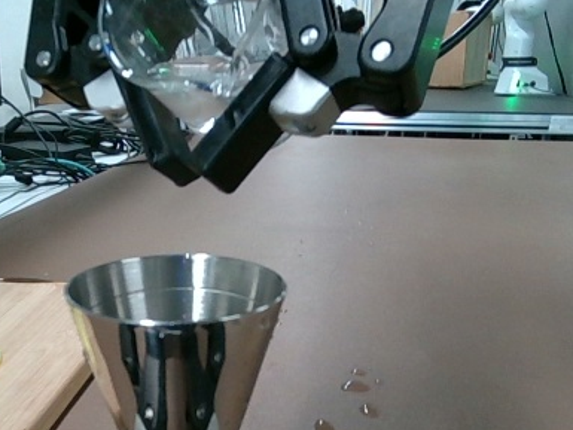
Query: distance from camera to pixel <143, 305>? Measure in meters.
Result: Estimated at 0.135 meters.
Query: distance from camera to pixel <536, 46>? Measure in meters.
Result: Estimated at 2.532 meters.
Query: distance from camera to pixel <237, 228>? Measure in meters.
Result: Estimated at 0.705 meters.
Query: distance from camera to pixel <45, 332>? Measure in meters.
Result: Estimated at 0.390 meters.
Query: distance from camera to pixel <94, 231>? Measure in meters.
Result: Estimated at 0.682 meters.
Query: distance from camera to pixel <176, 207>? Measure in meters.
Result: Estimated at 0.796 meters.
